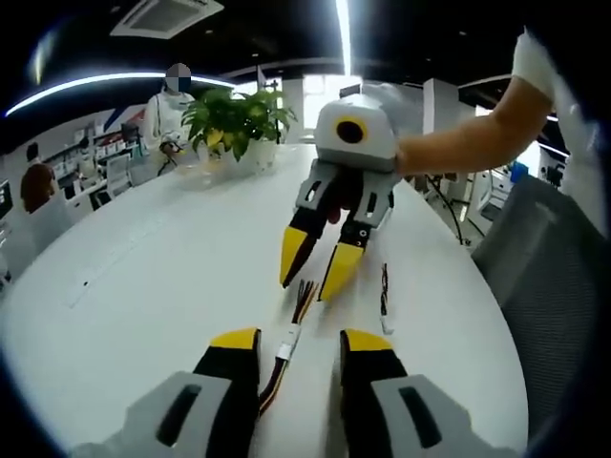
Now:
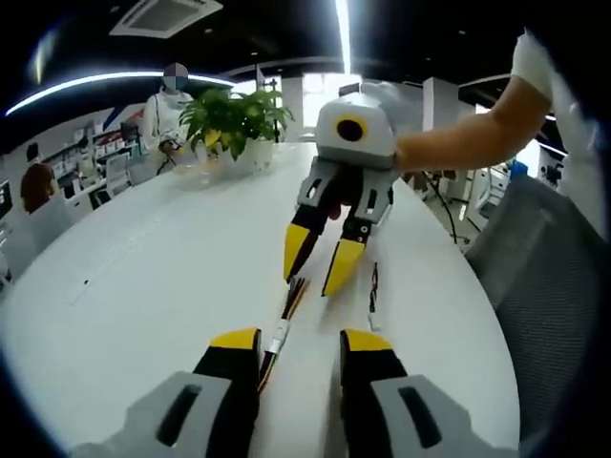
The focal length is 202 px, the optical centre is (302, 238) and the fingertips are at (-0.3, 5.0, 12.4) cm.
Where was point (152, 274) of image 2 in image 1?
[153, 276]
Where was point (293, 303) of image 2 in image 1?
[303, 306]
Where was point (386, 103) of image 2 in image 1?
[387, 104]
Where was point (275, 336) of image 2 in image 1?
[285, 340]
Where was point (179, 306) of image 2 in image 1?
[181, 310]
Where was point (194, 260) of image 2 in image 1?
[196, 262]
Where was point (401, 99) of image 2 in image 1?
[402, 100]
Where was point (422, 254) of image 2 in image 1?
[428, 255]
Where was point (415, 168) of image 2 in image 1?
[416, 171]
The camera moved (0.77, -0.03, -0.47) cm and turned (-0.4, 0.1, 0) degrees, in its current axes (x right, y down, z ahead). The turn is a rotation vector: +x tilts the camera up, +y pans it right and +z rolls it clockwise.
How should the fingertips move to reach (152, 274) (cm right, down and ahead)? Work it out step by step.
Match in image 1: (153, 276)
Lens distortion: too large to triangulate
Estimated depth ≈ 21.8 cm
Right of the camera ≈ -20.7 cm
Down from the camera ≈ 5.0 cm
Offset = (right, down, depth) - fingertips = (-20.7, 5.0, 21.8) - (-0.3, 5.0, 12.4) = (-20.4, 0.0, 9.4) cm
Would the fingertips close on that exact spot? no
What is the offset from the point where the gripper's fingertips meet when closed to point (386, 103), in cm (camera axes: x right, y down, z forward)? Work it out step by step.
Match in image 1: (387, 104)
Lens distortion: too large to triangulate
Estimated depth ≈ 14.4 cm
Right of the camera ≈ 7.8 cm
Down from the camera ≈ -12.5 cm
Offset = (right, down, depth) - fingertips = (7.8, -12.5, 14.4) - (-0.3, 5.0, 12.4) = (8.1, -17.5, 2.0) cm
Would the fingertips close on that exact spot? no
